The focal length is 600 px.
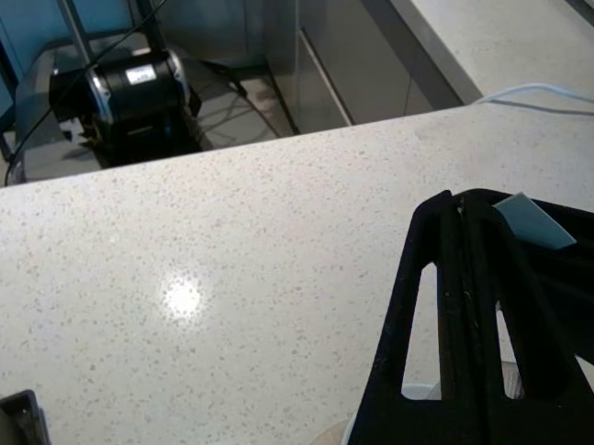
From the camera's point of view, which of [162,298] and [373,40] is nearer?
[162,298]

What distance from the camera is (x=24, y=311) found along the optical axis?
0.495 metres

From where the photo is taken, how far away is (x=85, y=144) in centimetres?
147.1

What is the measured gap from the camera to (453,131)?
0.632 m

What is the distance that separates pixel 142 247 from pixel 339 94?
807mm

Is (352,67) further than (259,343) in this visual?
Yes

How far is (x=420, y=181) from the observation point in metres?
0.586

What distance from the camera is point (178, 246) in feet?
1.753

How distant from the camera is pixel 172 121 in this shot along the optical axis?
135.2cm

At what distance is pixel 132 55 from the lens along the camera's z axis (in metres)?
1.276

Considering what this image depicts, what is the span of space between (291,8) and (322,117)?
0.880 ft

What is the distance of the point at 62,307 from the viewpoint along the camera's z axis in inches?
19.55

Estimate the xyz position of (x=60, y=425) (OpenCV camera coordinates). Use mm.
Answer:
(-160, 140, 437)

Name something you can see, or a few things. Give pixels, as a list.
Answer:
- small pale paper tag (532, 220)

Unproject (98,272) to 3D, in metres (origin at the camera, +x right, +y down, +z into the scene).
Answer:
(-0.158, 0.041, 0.518)

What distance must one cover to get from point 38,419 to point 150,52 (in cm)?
97.9

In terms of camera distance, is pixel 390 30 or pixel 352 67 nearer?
pixel 390 30

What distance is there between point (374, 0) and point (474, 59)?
0.951 feet
